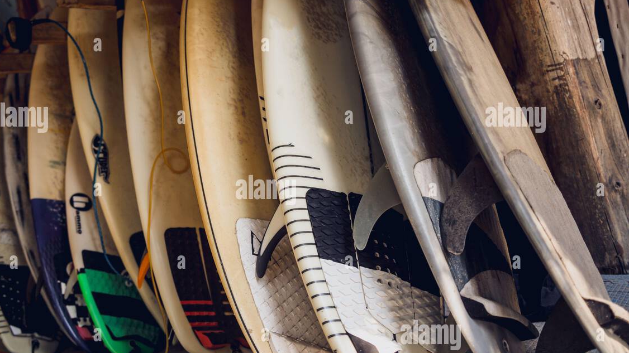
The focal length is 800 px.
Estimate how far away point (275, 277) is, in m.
1.646
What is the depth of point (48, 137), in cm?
233.7
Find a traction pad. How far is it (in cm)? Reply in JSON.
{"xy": [283, 301], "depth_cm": 163.4}
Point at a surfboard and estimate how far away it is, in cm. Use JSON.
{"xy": [168, 185], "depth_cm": 194.3}
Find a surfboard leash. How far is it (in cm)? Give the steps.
Pixel: (22, 47)
Edge pixels: (33, 19), (122, 275)
Size in pixels = sqrt((122 - 33)^2 + (275 - 19)^2) = 271 px
Physical size: about 69.9 cm
Distance = focal length * physical size / size in pixels = 800 * 69.9 / 271 = 206.3 cm
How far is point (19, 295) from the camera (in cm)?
251.3
